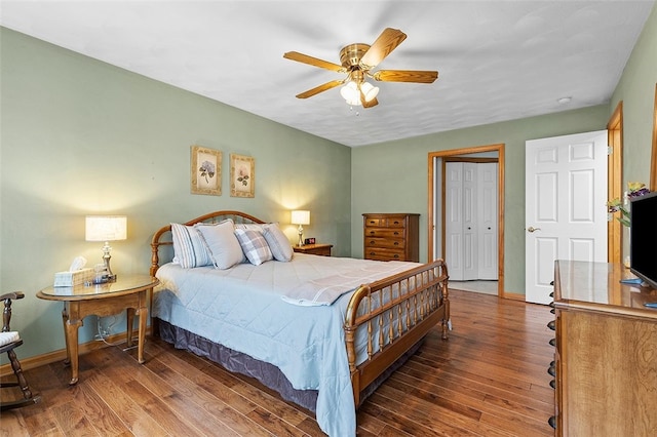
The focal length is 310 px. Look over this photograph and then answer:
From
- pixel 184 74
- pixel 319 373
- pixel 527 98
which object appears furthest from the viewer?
pixel 527 98

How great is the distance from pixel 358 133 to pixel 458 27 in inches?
111

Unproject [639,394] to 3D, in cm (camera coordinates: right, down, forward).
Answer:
(105, 59, 103)

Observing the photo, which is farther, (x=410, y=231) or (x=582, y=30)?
(x=410, y=231)

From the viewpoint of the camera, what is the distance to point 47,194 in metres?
2.42

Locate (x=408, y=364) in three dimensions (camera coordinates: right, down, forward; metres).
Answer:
(0.62, 1.14, 2.38)

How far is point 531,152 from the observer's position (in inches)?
159

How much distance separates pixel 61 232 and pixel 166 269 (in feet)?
2.76

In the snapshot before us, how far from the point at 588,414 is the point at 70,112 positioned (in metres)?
3.75

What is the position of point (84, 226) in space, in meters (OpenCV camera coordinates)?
(-2.08, 0.07, 2.62)

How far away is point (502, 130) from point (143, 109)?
449cm

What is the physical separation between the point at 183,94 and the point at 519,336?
4.20 metres

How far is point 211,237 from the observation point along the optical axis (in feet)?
9.34

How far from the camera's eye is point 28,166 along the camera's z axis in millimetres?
2336

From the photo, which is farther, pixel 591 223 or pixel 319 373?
pixel 591 223

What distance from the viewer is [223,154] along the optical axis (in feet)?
12.1

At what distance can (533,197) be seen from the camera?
4.03m

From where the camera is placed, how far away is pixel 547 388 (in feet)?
6.71

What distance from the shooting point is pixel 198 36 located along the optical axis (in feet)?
7.62

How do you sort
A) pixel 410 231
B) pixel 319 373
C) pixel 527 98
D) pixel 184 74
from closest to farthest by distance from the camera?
pixel 319 373
pixel 184 74
pixel 527 98
pixel 410 231

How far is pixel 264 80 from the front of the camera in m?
3.04

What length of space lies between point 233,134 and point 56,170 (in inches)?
70.4

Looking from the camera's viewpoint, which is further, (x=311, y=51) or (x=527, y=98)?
(x=527, y=98)
